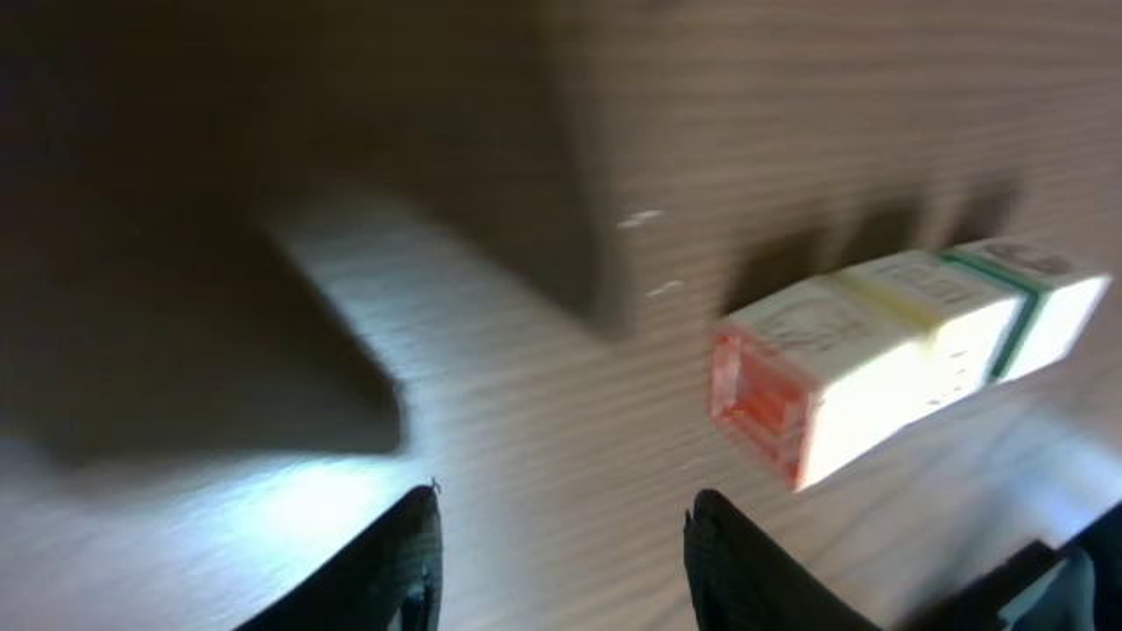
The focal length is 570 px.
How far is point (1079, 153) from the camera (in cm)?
18.0
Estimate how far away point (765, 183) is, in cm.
11.6
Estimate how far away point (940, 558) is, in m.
0.337
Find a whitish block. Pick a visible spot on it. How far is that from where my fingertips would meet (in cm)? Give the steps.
Where the fingertips would meet: pixel (559, 518), depth ≈ 9.5 cm
Whitish block: pixel (819, 365), depth ≈ 11.1 cm
Forward = object depth - fingertip depth = 11.1 - 9.5 = 1.6 cm
Right of the fingertips ≈ 5.1 cm
Down from the fingertips ≈ -2.4 cm
Straight-line distance = √(forward² + right² + down²) = √(1.6² + 5.1² + (-2.4)²) = 5.9 cm
